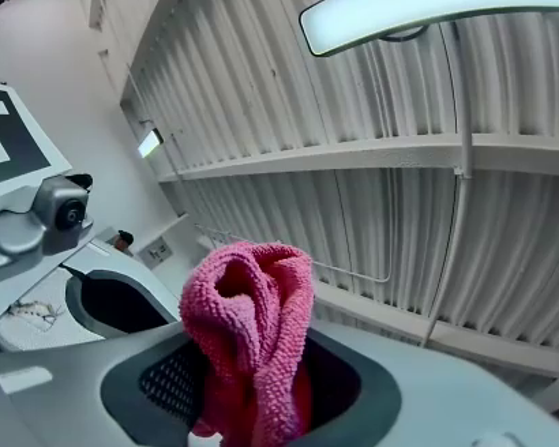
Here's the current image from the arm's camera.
Okay, point (165, 168) versus point (201, 218): which one's closer to the camera?
Point (165, 168) sits closer.

How much is the distance from point (165, 168) to point (218, 240)?
That's roughly 1.43 m.

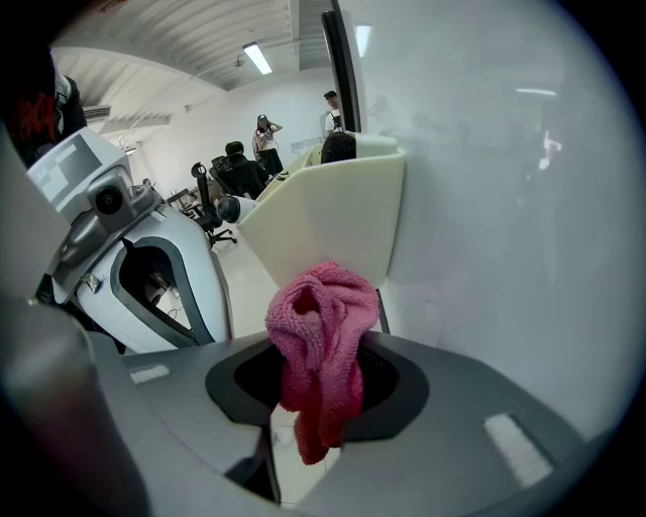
How much is the distance from point (291, 133) to point (219, 138)?
That's roughly 1.58 m.

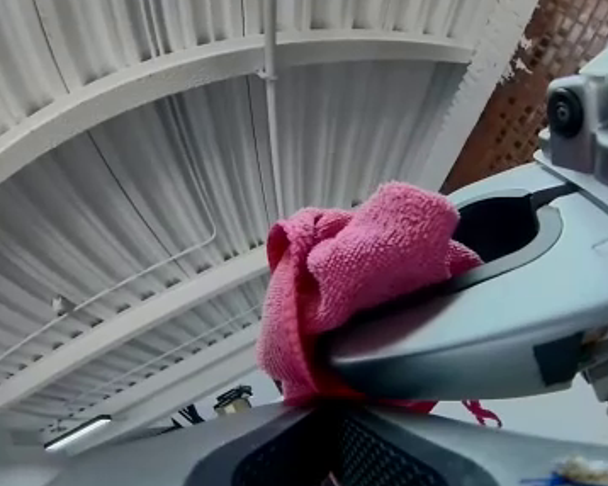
How much is the distance from point (379, 70) to point (231, 299)?
That's roughly 2.13 m.

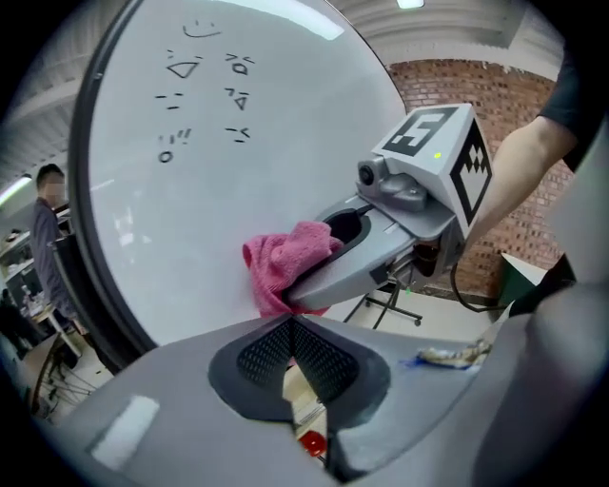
How much is the distance from point (407, 205) to point (407, 226)?
That's roughly 0.02 m.

